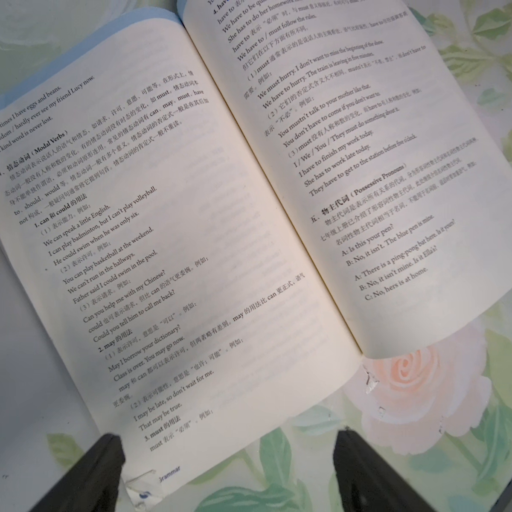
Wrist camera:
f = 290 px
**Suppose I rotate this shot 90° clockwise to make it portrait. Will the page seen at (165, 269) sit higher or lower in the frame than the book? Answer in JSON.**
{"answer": "higher"}

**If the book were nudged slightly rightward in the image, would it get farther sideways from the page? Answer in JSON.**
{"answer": "yes"}

